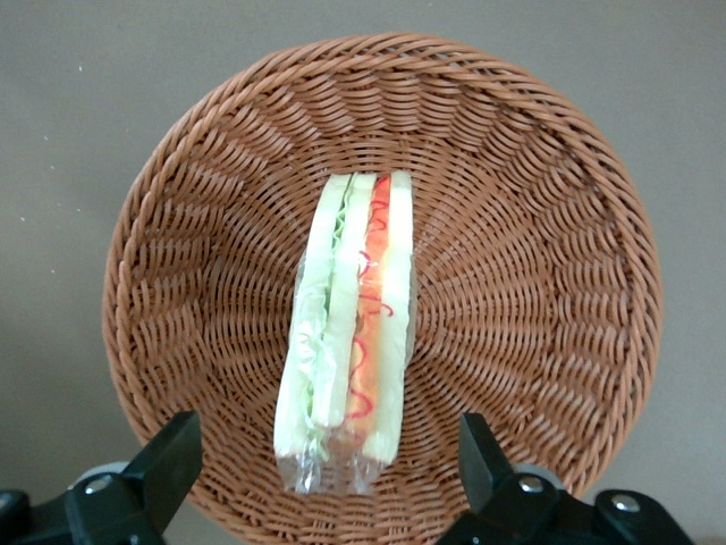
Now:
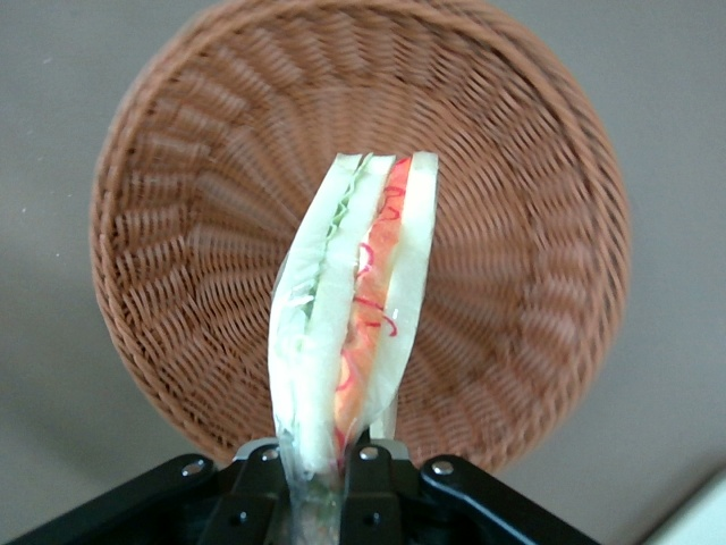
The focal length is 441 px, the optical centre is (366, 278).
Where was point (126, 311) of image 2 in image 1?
[133, 345]
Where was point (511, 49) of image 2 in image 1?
[570, 134]
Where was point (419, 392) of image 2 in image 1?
[425, 453]
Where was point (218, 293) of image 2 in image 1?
[230, 332]
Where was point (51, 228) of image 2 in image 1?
[51, 242]
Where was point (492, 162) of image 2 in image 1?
[526, 233]
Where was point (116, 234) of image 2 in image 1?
[137, 262]
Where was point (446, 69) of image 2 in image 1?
[499, 141]
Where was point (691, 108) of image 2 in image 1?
[709, 206]
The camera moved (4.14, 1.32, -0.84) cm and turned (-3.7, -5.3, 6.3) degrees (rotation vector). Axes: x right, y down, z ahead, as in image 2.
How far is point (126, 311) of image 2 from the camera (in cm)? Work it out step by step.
In image 1: (133, 345)
Lens distortion: small
With the camera's turn undone = (133, 345) rotated by (3.7, 5.3, -6.3) degrees = (191, 336)
Disparity in x = 191 − 126 = 65 px
Pixels from centre = 191 − 366 = -175 px
Depth = (focal length × move right − pixels from centre × move ahead) / disparity = (441 × 4.14 − (-175) × (-0.84)) / 65 = (1825.74 − 147) / 65 = 1678.74 / 65 = 25.8 cm
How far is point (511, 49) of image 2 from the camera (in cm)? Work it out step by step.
In image 1: (570, 134)
Lens distortion: small
With the camera's turn undone = (570, 134) rotated by (3.7, 5.3, -6.3) degrees = (608, 68)
Disparity in x = 608 − 511 = 97 px
Pixels from centre = 608 − 366 = 242 px
Depth = (focal length × move right − pixels from centre × move ahead) / disparity = (441 × 4.14 − 242 × (-0.84)) / 97 = (1825.74 − (-203.28)) / 97 = 2029.02 / 97 = 20.9 cm
